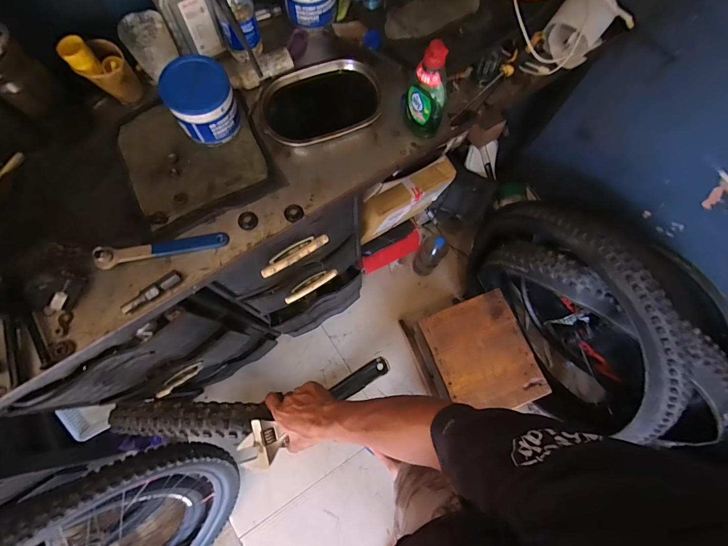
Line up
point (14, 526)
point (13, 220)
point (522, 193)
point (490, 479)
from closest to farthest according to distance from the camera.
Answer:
point (490, 479) → point (13, 220) → point (14, 526) → point (522, 193)

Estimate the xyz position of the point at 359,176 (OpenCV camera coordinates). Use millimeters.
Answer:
(-8, -165, 630)

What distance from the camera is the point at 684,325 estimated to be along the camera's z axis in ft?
2.596

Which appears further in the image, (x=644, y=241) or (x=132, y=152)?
(x=644, y=241)

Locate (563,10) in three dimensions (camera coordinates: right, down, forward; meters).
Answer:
(0.362, -0.476, 0.673)

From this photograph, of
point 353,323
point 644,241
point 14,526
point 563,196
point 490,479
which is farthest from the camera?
point 353,323

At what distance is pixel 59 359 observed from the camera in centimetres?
53.9

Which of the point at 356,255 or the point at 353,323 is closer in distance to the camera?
the point at 356,255

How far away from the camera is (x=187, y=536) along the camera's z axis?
3.752ft

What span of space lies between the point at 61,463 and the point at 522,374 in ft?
4.180

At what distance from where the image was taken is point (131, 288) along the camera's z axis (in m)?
0.571

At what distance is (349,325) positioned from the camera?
1.397 metres

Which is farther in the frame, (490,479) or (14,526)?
(14,526)

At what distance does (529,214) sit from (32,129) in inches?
41.79

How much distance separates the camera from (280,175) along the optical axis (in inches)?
24.46

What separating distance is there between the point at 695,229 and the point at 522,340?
17.78 inches

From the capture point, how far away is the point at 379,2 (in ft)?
2.197

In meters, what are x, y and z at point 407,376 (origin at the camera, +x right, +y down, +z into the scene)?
(0.159, 0.379, 1.353)

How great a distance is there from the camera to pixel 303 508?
1255 millimetres

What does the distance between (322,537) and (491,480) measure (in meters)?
1.206

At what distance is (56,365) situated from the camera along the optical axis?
0.534 metres

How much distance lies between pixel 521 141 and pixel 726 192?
1.662ft

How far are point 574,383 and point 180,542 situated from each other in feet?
4.561
